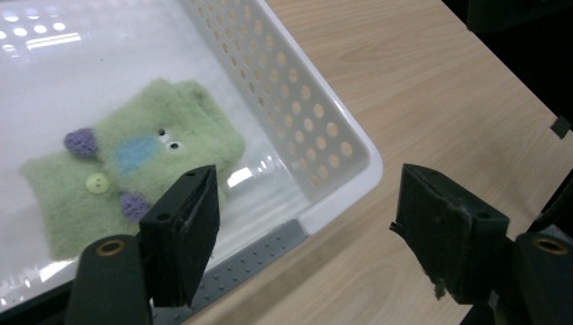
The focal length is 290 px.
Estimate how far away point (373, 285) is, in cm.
21.7
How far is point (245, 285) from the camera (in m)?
0.190
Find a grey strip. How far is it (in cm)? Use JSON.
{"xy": [223, 278], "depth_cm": 11.3}
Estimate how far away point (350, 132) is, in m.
0.170
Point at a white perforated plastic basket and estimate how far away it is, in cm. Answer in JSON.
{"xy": [84, 52], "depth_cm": 23.1}
